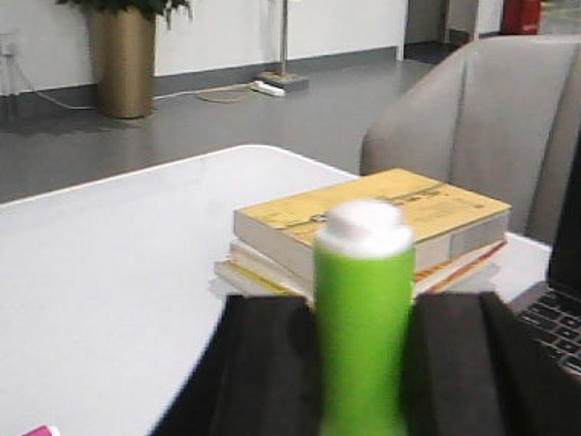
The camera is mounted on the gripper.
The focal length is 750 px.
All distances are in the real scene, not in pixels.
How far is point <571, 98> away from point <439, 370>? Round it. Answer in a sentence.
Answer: A string stretched from point <571, 98> to point <439, 370> would measure 101 centimeters.
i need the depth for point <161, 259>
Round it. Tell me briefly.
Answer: Point <161, 259> appears at a camera distance of 71 centimeters.
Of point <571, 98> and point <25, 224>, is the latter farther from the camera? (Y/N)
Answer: N
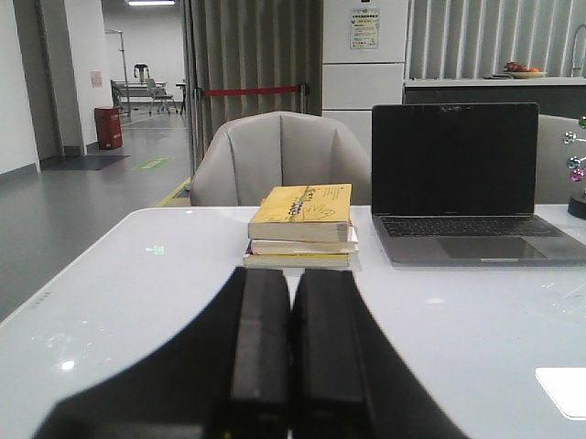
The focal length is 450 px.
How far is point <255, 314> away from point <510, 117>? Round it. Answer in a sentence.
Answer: A string stretched from point <255, 314> to point <510, 117> would measure 84 centimeters.
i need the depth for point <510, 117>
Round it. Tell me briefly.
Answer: Point <510, 117> appears at a camera distance of 81 centimeters.
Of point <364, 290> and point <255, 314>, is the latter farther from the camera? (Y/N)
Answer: N
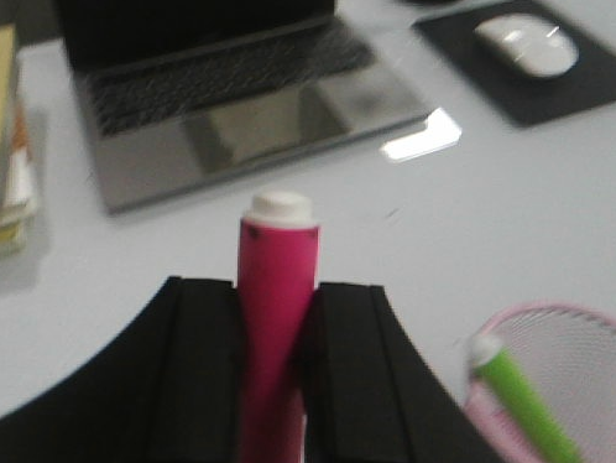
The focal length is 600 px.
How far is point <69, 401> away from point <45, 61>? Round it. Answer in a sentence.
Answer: A string stretched from point <69, 401> to point <45, 61> would measure 64 centimeters.
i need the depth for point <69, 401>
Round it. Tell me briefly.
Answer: Point <69, 401> appears at a camera distance of 8 centimeters.
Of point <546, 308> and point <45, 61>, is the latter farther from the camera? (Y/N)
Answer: Y
